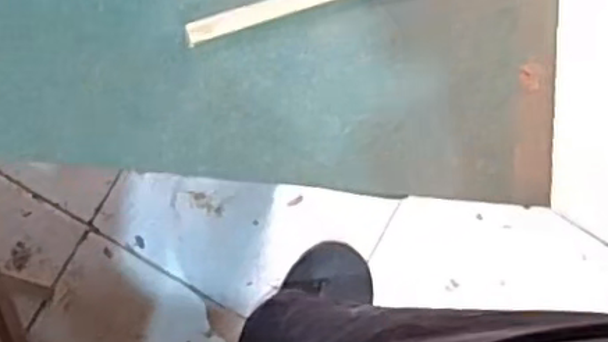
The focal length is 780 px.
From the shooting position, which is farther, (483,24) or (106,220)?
(106,220)

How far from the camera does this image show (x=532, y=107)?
0.392m

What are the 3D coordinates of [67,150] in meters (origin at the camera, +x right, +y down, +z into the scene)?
(-0.103, -0.009, 0.325)

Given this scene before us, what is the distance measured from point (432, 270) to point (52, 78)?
0.689m

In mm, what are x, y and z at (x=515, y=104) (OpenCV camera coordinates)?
(97, -32, 389)

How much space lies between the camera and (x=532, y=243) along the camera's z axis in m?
0.985

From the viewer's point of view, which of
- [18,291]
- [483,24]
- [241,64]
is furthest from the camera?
[18,291]

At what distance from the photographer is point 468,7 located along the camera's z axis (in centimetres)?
38.4

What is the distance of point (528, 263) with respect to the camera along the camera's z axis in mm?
985

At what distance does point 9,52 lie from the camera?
317 millimetres

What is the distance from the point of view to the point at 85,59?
0.327m

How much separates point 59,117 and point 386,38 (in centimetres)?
15.6

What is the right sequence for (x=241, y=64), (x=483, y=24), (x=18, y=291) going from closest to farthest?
(x=241, y=64), (x=483, y=24), (x=18, y=291)

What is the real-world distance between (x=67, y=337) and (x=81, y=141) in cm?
53.9

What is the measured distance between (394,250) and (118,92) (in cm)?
63.3

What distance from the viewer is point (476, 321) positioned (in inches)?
25.13

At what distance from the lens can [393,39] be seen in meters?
0.374

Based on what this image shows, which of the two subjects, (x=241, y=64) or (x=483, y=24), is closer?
(x=241, y=64)

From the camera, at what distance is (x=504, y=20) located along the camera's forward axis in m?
0.390

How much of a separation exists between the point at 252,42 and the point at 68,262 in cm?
54.1

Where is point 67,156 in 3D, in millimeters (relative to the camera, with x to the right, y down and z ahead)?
(-103, -6, 325)
